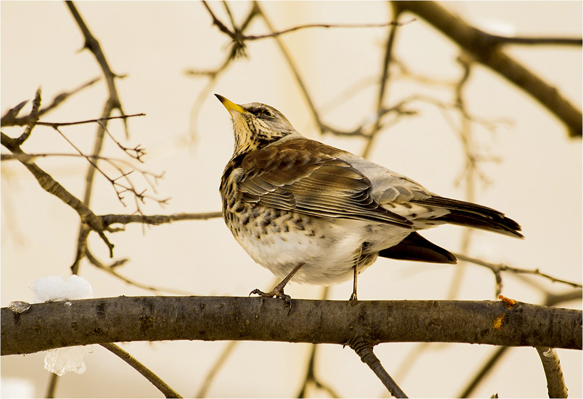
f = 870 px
**Give me the width of the bird located at (327, 206), please.
A) 526 millimeters B) 112 millimeters C) 242 millimeters D) 1140 millimeters**
B

